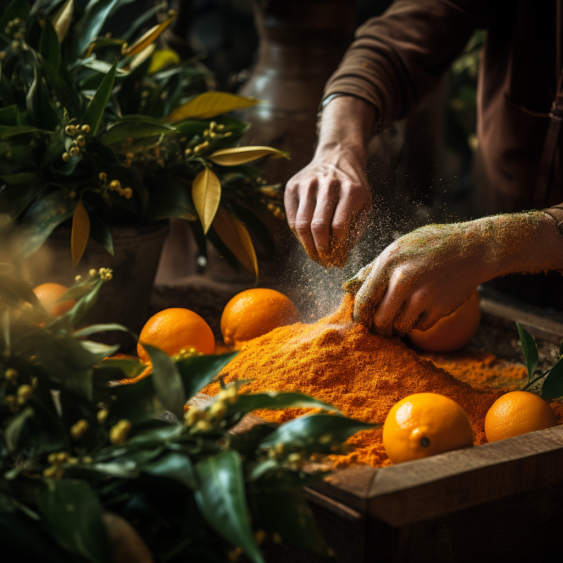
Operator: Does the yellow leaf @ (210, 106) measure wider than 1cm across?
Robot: Yes
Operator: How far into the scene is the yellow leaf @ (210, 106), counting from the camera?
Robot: 106.1cm
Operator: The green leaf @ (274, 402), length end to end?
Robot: 9.6cm
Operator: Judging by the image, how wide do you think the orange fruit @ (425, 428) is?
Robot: 7.0cm
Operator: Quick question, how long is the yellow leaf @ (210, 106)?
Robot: 11.5cm
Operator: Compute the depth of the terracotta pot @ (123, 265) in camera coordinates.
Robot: 98.3cm
